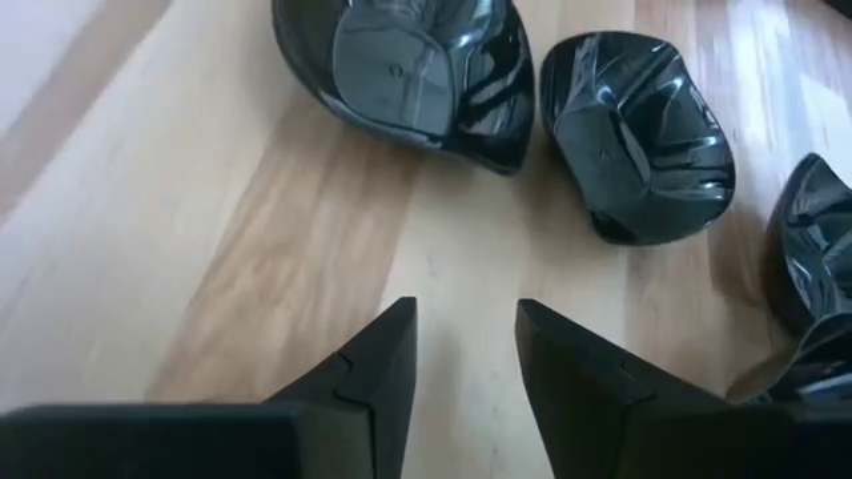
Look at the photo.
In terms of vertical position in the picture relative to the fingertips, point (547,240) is further up.
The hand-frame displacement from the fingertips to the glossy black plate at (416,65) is 1.4 centimeters to the left, 6.0 centimeters up and 5.3 centimeters forward.
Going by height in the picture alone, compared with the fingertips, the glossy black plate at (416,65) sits higher.
